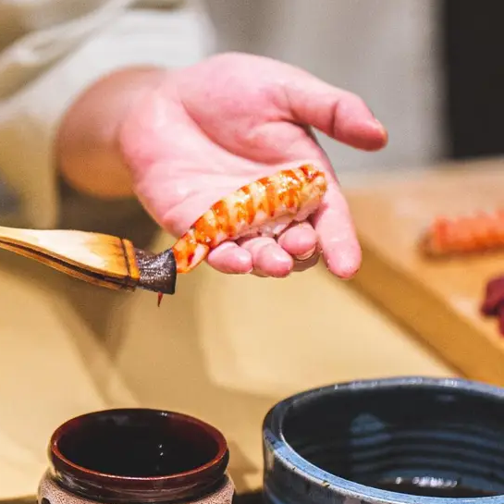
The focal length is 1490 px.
true width of the shrimp nigiri at 252,213 - 2.5 centimetres
the shrimp nigiri at 252,213 length - 9.6 centimetres
range the jar rim at 141,482 to the shrimp nigiri at 252,213 - 15.7 centimetres
the jar rim observed depth - 60.6 centimetres
the jar rim length - 7.4 centimetres
